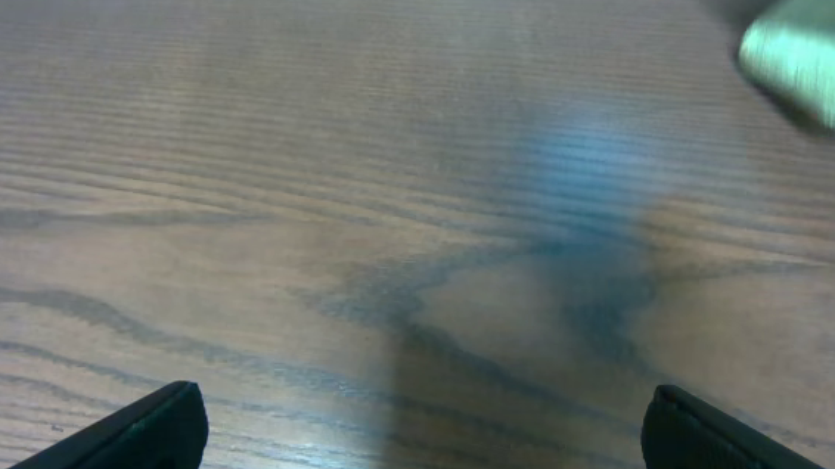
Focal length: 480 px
Prompt: how far do my fingers have to go to hit the cloth at column 825, row 64, each way
Measure in cm.
Response: 18.5 cm right, then 4.9 cm up, then 15.9 cm forward

